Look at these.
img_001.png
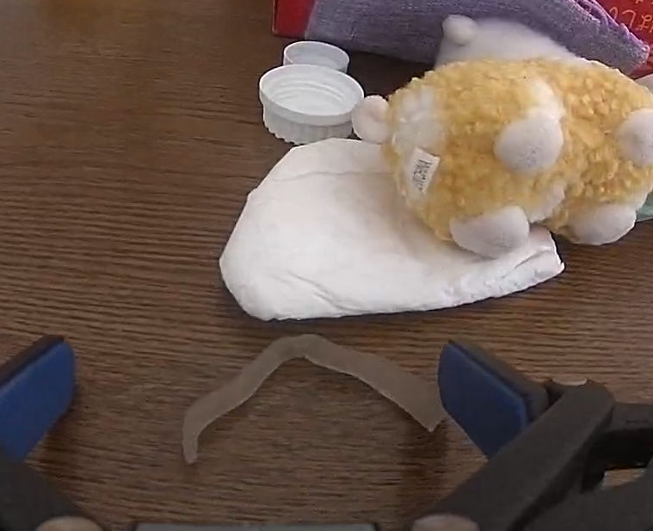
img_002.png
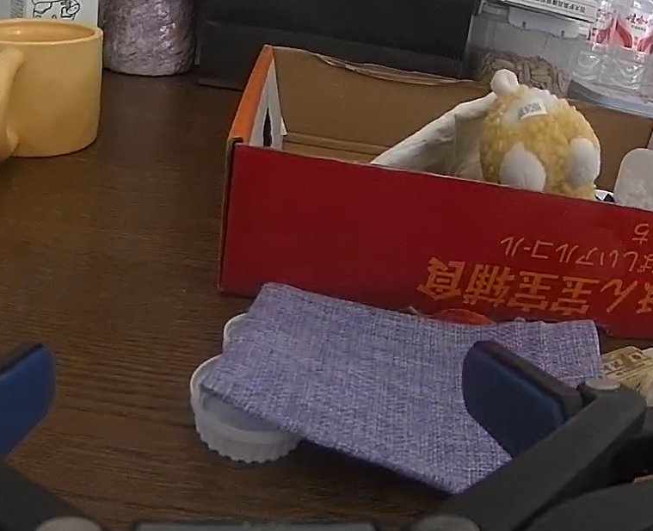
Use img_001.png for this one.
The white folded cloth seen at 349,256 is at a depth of 18 cm.
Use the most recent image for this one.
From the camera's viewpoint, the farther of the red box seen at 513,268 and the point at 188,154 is the point at 188,154.
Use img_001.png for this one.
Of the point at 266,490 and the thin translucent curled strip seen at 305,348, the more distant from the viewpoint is the thin translucent curled strip seen at 305,348.
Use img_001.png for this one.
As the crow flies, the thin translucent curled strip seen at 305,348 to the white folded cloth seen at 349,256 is 3 cm.
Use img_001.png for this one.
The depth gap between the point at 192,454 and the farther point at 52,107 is 10 cm.
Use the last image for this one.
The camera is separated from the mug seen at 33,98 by 35 cm.
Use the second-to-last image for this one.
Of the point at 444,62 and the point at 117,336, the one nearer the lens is the point at 117,336.
